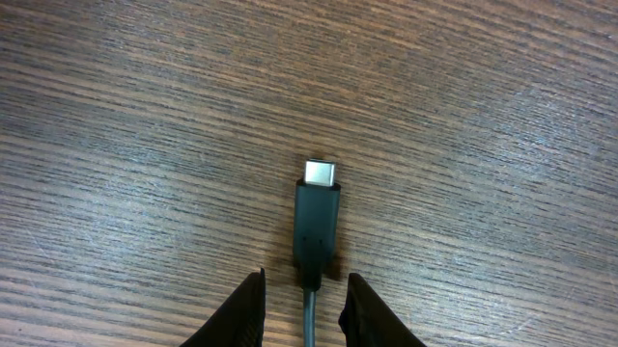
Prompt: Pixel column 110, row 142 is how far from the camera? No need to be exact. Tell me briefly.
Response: Approximately 9 cm.

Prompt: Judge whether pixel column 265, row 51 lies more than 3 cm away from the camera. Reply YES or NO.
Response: YES

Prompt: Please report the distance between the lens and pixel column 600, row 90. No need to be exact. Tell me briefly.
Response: 8 cm.

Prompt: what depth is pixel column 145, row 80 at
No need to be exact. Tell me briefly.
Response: It's about 8 cm away.

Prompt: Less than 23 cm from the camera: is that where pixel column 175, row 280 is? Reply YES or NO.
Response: YES

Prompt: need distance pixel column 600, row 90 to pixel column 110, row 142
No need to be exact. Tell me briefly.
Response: Around 13 cm, point to point.

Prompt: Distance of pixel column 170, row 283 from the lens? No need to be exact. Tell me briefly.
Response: About 10 cm.

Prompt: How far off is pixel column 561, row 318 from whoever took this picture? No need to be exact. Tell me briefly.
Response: 11 cm, roughly.

